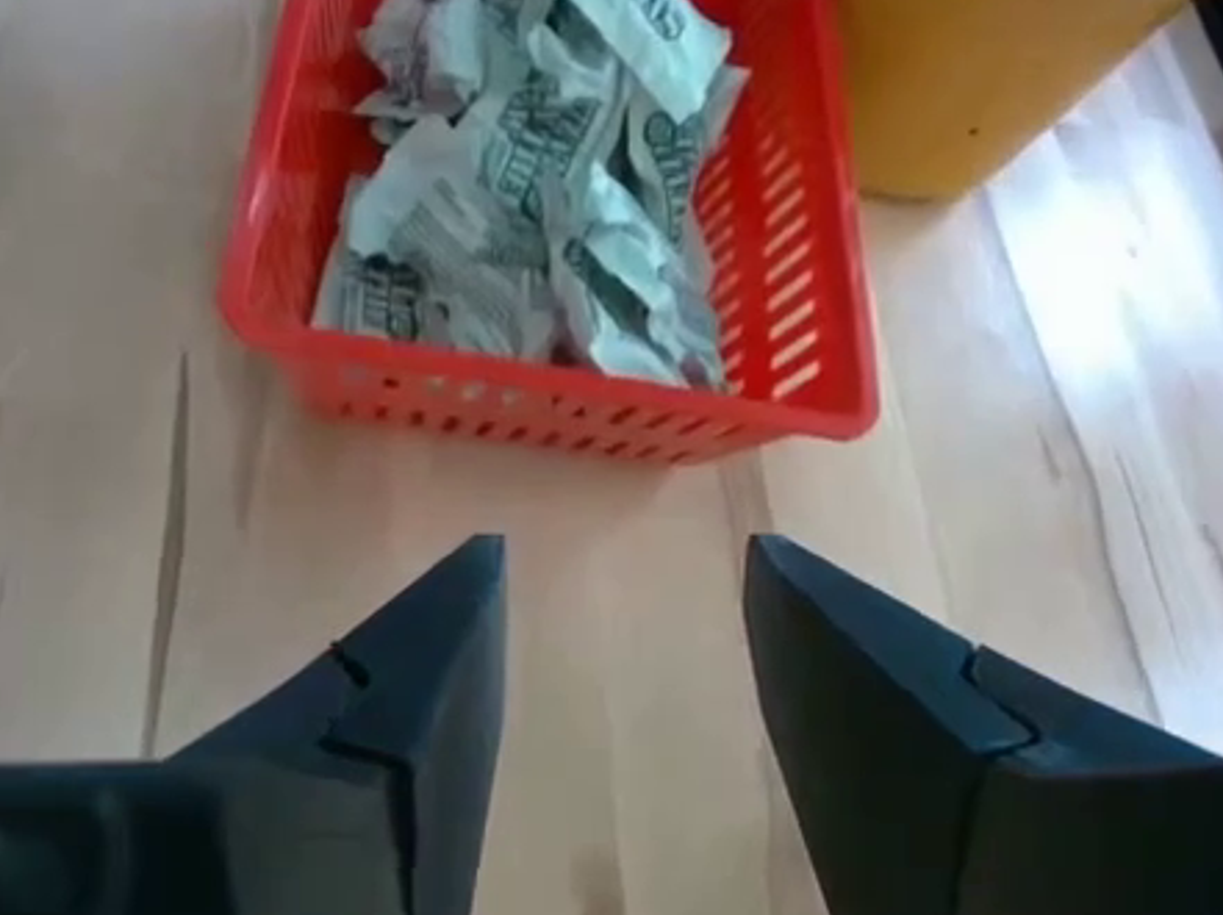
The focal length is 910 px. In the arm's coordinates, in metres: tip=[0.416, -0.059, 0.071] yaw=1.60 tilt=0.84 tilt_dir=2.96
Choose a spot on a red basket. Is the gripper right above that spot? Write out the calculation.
Red basket: pixel (772, 195)
Where the gripper would land: (518, 698)
Offset right in the image ≈ 0.047 m
Offset up in the image ≈ 0.105 m
Image right, in the arm's axes = (cos(yaw), sin(yaw)) = (cos(1.60), sin(1.60)) = (-0.029, 1.000)
Image up, in the arm's axes = (-sin(yaw), cos(yaw)) = (-1.000, -0.029)
Move = offset right × image right + offset up × image up = 0.047 × (-0.029, 1.000) + 0.105 × (-1.000, -0.029) = (-0.106, 0.044) m
Goal = tip + move = (0.416, -0.059) + (-0.106, 0.044) = (0.310, -0.015) m
Length of the move = √((-0.106)² + 0.044²) = 0.115 m
Lined up (within 0.02 m)? 0.115 ≥ 0.02, so no
